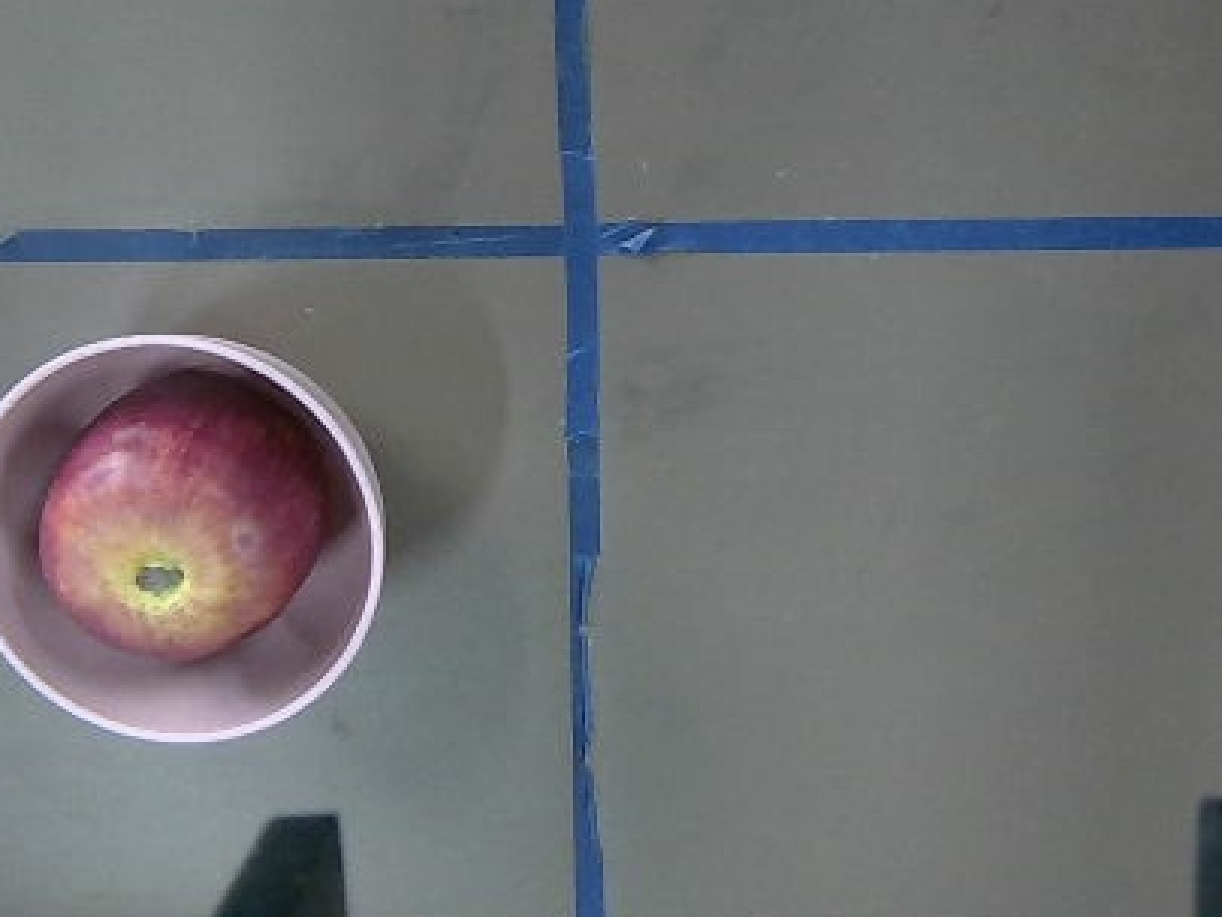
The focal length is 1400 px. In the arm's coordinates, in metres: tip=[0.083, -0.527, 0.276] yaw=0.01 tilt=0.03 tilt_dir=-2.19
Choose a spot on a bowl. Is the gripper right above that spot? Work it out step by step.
Bowl: at (140, 695)
Going straight down, the gripper lands at: (721, 409)
Error right in the image ≈ -0.171 m
Error up in the image ≈ -0.075 m
Image right, in the arm's axes = (cos(yaw), sin(yaw)) = (cos(0.01), sin(0.01)) = (1.000, 0.010)
Image up, in the arm's axes = (-sin(yaw), cos(yaw)) = (-0.010, 1.000)
Move = error right × image right + error up × image up = -0.171 × (1.000, 0.010) + (-0.075) × (-0.010, 1.000) = (-0.170, -0.077) m
New position = tip + move = (0.083, -0.527) + (-0.170, -0.077) = (-0.087, -0.604) m
Distance to move = √((-0.170)² + (-0.077)²) = 0.187 m
Lined up (within 0.02 m)? 0.187 ≥ 0.02, so no
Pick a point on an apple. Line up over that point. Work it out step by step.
Apple: at (185, 511)
Going straight down, the gripper lands at: (721, 409)
Error right in the image ≈ -0.143 m
Error up in the image ≈ -0.014 m
Image right, in the arm's axes = (cos(yaw), sin(yaw)) = (cos(0.01), sin(0.01)) = (1.000, 0.010)
Image up, in the arm's axes = (-sin(yaw), cos(yaw)) = (-0.010, 1.000)
Move = error right × image right + error up × image up = -0.143 × (1.000, 0.010) + (-0.014) × (-0.010, 1.000) = (-0.143, -0.015) m
New position = tip + move = (0.083, -0.527) + (-0.143, -0.015) = (-0.060, -0.542) m
Distance to move = √((-0.143)² + (-0.015)²) = 0.144 m
Lined up to begin with (within 0.02 m)? 0.144 ≥ 0.02, so no
